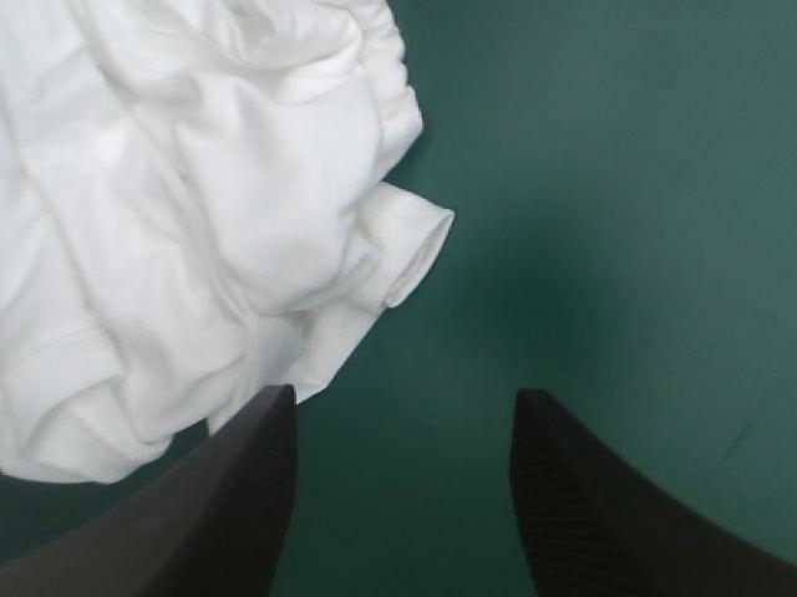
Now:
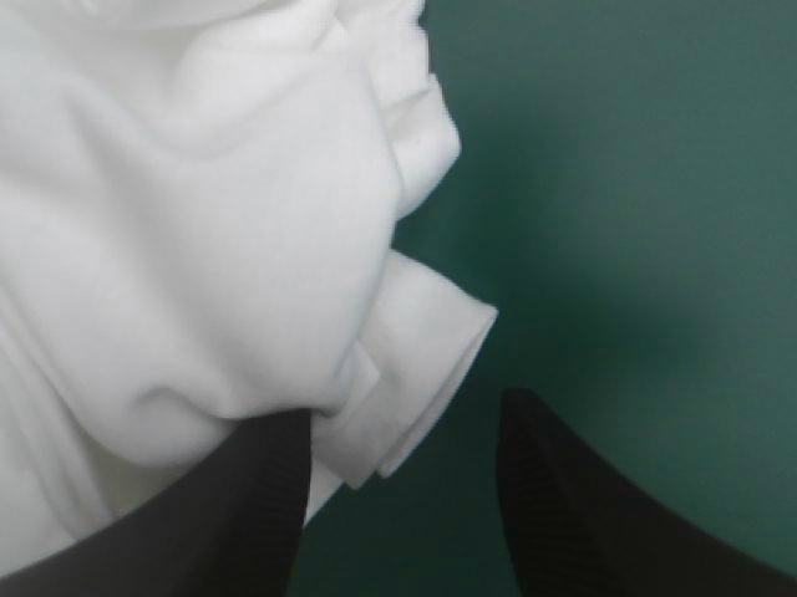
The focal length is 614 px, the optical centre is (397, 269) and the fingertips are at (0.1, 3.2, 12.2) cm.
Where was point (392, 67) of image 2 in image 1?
[385, 82]
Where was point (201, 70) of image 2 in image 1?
[290, 86]
